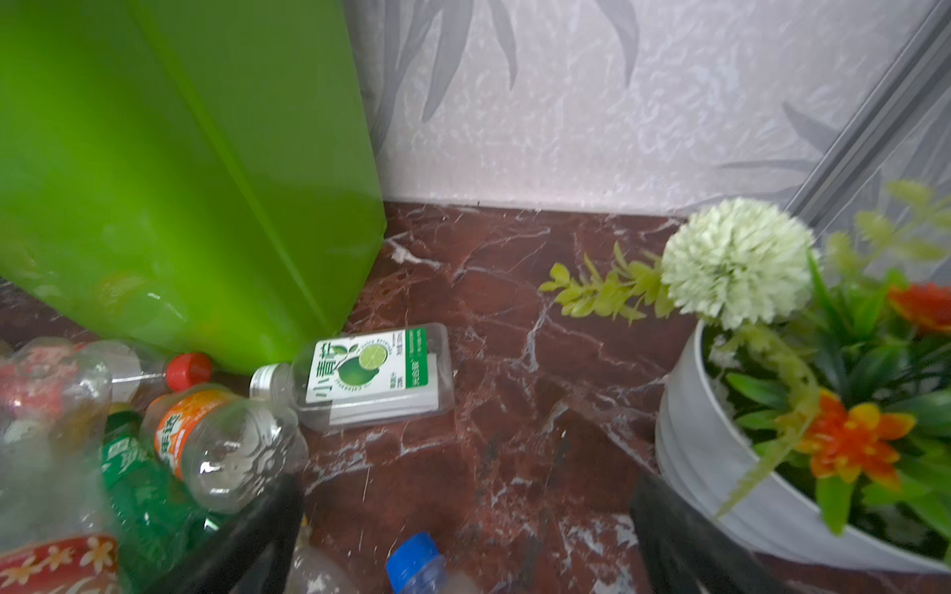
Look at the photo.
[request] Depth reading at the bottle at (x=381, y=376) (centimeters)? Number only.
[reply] 26.0
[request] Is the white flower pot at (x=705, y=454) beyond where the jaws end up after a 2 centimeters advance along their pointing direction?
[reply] yep
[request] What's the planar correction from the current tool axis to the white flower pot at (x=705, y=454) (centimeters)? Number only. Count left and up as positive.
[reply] -12.4, -5.4
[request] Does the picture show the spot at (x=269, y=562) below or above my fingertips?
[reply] below
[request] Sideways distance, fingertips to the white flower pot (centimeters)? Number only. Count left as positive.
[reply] -12.4
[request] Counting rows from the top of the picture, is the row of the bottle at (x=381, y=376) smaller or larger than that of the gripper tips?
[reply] smaller
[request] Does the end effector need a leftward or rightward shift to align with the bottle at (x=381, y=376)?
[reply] left
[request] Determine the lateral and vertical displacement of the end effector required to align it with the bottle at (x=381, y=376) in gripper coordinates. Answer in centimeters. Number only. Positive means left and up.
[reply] 6.1, -8.0
